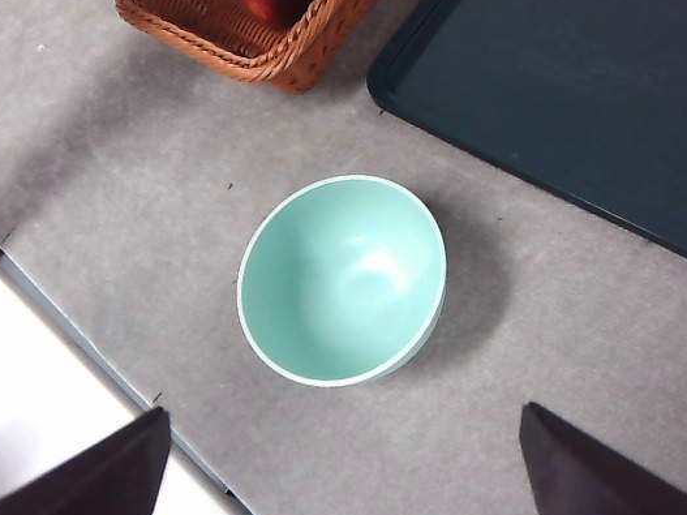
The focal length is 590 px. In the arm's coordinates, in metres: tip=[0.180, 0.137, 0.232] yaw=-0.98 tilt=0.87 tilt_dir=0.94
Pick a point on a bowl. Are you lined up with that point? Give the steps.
Bowl: at (342, 278)
Where the gripper would land, going straight down: (497, 501)
Error right in the image ≈ -0.080 m
Error up in the image ≈ 0.132 m
Image right, in the arm's axes = (cos(yaw), sin(yaw)) = (cos(-0.98), sin(-0.98)) = (0.557, -0.830)
Image up, in the arm's axes = (-sin(yaw), cos(yaw)) = (0.830, 0.557)
Move = error right · image right + error up · image up = -0.080 · (0.557, -0.830) + 0.132 · (0.830, 0.557) = (0.065, 0.140) m
Goal = tip + move = (0.180, 0.137) + (0.065, 0.140) = (0.245, 0.277) m
Length of the move = √(0.065² + 0.140²) = 0.154 m
Lined up (within 0.02 m)? 0.154 ≥ 0.02, so no
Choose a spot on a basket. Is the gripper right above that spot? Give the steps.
Basket: at (245, 16)
Where the gripper would land, going straight down: (497, 501)
Error right in the image ≈ -0.158 m
Error up in the image ≈ 0.371 m
Image right, in the arm's axes = (cos(yaw), sin(yaw)) = (cos(-0.98), sin(-0.98)) = (0.557, -0.830)
Image up, in the arm's axes = (-sin(yaw), cos(yaw)) = (0.830, 0.557)
Move = error right · image right + error up · image up = -0.158 · (0.557, -0.830) + 0.371 · (0.830, 0.557) = (0.220, 0.338) m
Goal = tip + move = (0.180, 0.137) + (0.220, 0.338) = (0.400, 0.475) m
Length of the move = √(0.220² + 0.338²) = 0.403 m
Lined up (within 0.02 m)? 0.403 ≥ 0.02, so no
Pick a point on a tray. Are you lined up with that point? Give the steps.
Tray: at (596, 89)
Where the gripper would land, going straight down: (497, 501)
Error right in the image ≈ 0.084 m
Error up in the image ≈ 0.231 m
Image right, in the arm's axes = (cos(yaw), sin(yaw)) = (cos(-0.98), sin(-0.98)) = (0.557, -0.830)
Image up, in the arm's axes = (-sin(yaw), cos(yaw)) = (0.830, 0.557)
Move = error right · image right + error up · image up = 0.084 · (0.557, -0.830) + 0.231 · (0.830, 0.557) = (0.239, 0.059) m
Goal = tip + move = (0.180, 0.137) + (0.239, 0.059) = (0.419, 0.196) m
Length of the move = √(0.239² + 0.059²) = 0.246 m
Lined up (within 0.02 m)? 0.246 ≥ 0.02, so no
